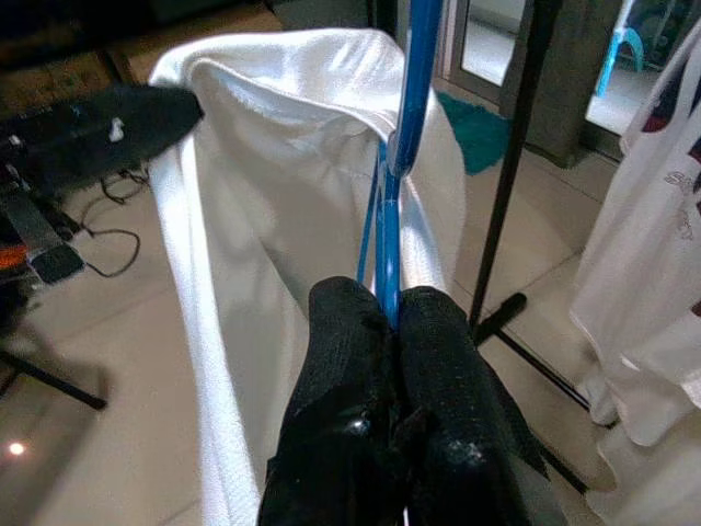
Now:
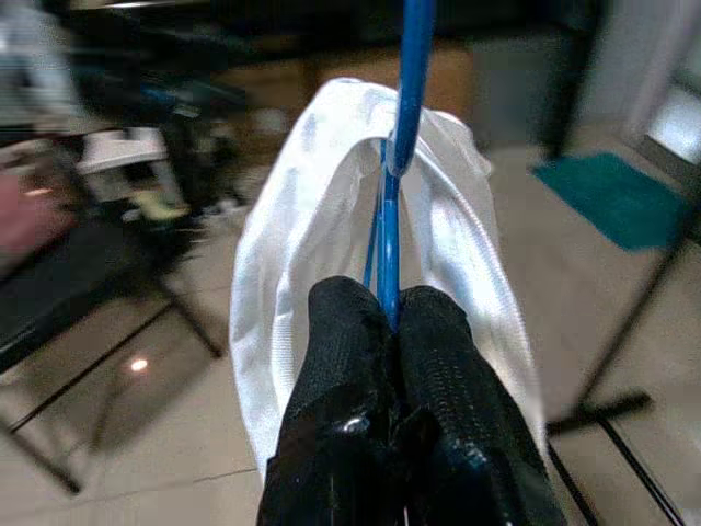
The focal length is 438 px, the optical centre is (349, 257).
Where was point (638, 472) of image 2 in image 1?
[533, 364]
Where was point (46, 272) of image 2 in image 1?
out of view
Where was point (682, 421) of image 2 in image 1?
[554, 308]
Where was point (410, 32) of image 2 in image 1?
on the gripper
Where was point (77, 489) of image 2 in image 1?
out of view
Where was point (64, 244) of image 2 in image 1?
out of view
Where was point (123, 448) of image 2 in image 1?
out of view
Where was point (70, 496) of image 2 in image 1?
out of view
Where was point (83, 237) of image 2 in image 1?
out of view
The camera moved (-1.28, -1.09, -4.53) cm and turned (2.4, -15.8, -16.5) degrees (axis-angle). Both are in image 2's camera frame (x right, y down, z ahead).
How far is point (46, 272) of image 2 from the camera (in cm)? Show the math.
In image 1: out of view, so can't triangulate
Estimated depth ~ 86.2 cm
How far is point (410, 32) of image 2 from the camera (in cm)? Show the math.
In image 1: it moves with the camera, so can't triangulate
Estimated depth ~ 7.2 cm
